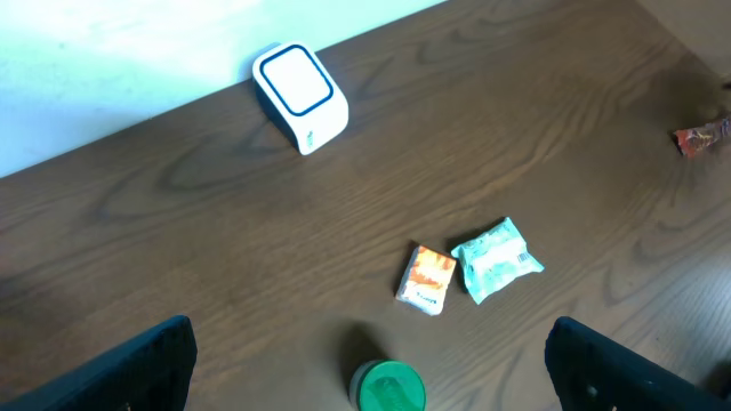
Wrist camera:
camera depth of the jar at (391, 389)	357 mm.
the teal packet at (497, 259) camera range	491 mm.
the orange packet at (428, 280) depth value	458 mm.
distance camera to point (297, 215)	493 mm.
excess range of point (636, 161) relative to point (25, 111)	225 mm.
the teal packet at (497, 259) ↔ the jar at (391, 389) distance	227 mm.
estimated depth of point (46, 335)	398 mm.
